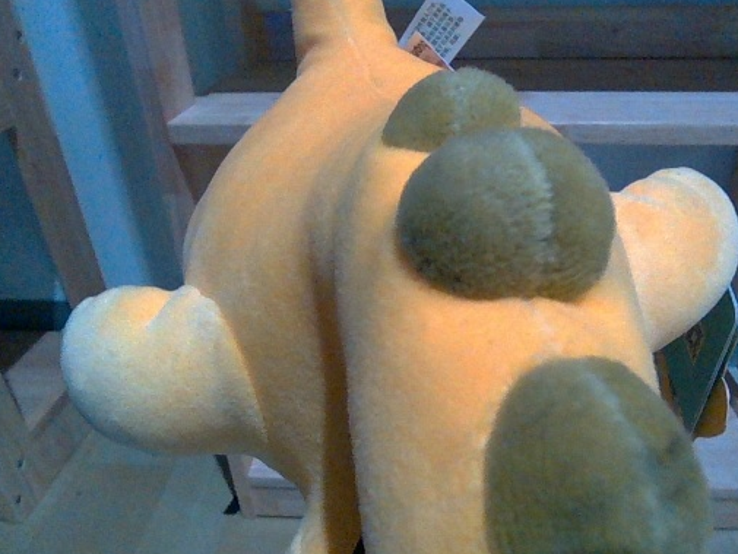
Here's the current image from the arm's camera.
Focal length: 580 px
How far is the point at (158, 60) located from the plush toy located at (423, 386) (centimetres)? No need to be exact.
49 centimetres
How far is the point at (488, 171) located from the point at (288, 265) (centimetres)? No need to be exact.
7 centimetres
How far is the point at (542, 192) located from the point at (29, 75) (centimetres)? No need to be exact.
82 centimetres
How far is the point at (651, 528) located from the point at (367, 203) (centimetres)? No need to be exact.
5 centimetres
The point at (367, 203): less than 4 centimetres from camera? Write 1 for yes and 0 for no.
0
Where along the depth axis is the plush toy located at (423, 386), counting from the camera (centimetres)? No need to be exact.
6 centimetres
